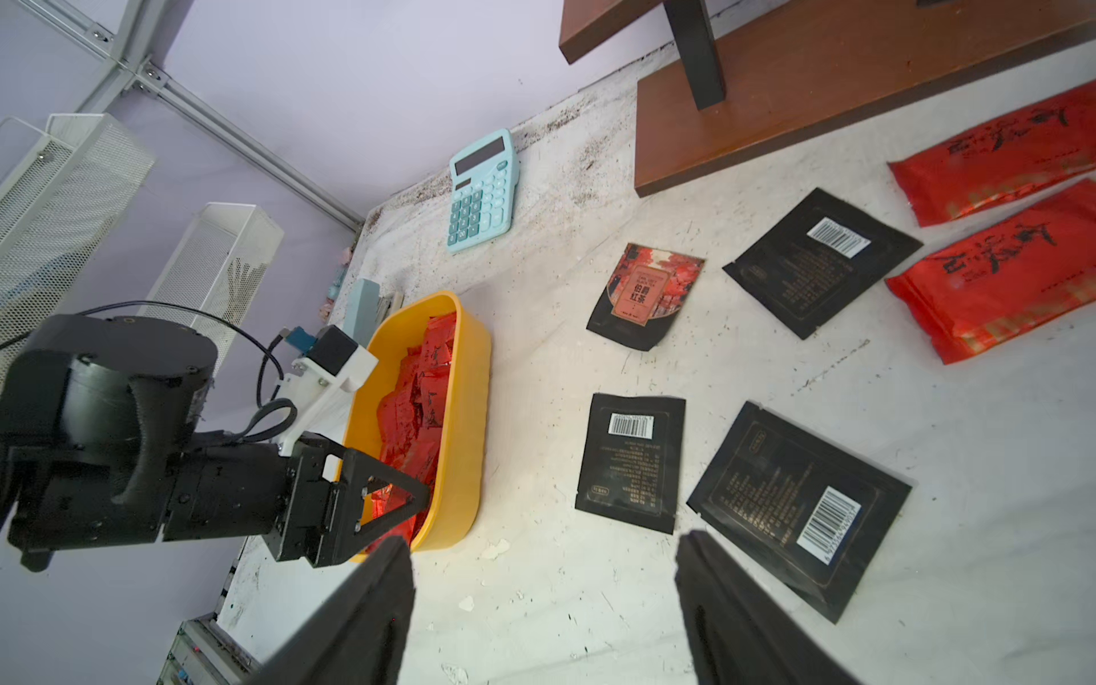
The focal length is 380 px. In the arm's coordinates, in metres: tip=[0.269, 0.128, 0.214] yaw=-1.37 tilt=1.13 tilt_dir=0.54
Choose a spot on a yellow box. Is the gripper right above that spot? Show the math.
Yellow box: at (454, 505)
Spot straight below the gripper: (730, 577)
Offset right in the image ~ -0.192 m
Offset up in the image ~ 0.048 m
Image right, in the arm's axes = (cos(yaw), sin(yaw)) = (cos(-1.37), sin(-1.37)) = (0.199, -0.980)
Image up, in the arm's axes = (-sin(yaw), cos(yaw)) = (0.980, 0.199)
Move = offset right * image right + offset up * image up = -0.192 * (0.199, -0.980) + 0.048 * (0.980, 0.199) = (0.009, 0.198) m
Goal = tip + move = (0.269, 0.128) + (0.009, 0.198) = (0.278, 0.326) m
Distance to move = sqrt(0.009**2 + 0.198**2) = 0.198 m
Lined up (within 0.02 m)? 0.198 >= 0.02, so no
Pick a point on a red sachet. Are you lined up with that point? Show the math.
Red sachet: at (987, 301)
Spot straight below the gripper: (730, 577)
Offset right in the image ~ 0.162 m
Offset up in the image ~ 0.117 m
Image right, in the arm's axes = (cos(yaw), sin(yaw)) = (cos(-1.37), sin(-1.37)) = (0.199, -0.980)
Image up, in the arm's axes = (-sin(yaw), cos(yaw)) = (0.980, 0.199)
Move = offset right * image right + offset up * image up = 0.162 * (0.199, -0.980) + 0.117 * (0.980, 0.199) = (0.147, -0.135) m
Goal = tip + move = (0.269, 0.128) + (0.147, -0.135) = (0.416, -0.007) m
Distance to move = sqrt(0.147**2 + (-0.135)**2) = 0.200 m
Lined up (within 0.02 m)? 0.200 >= 0.02, so no
